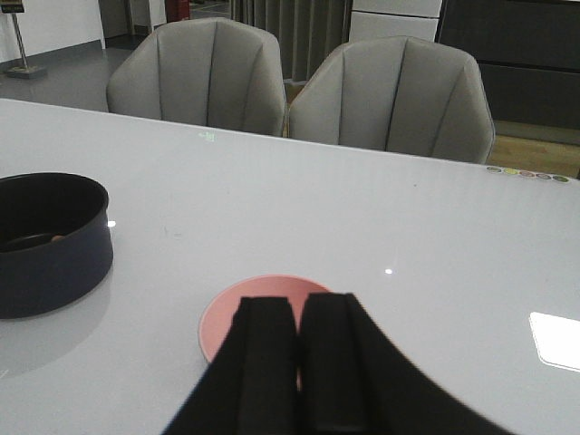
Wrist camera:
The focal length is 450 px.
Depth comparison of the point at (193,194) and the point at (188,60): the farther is the point at (188,60).
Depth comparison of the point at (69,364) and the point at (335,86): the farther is the point at (335,86).
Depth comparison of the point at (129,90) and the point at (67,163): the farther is the point at (129,90).
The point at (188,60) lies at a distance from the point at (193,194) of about 64.6 cm.
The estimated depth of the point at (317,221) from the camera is 64.7 cm.
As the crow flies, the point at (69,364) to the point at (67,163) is 46.4 cm.
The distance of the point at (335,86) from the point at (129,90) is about 53.7 cm.
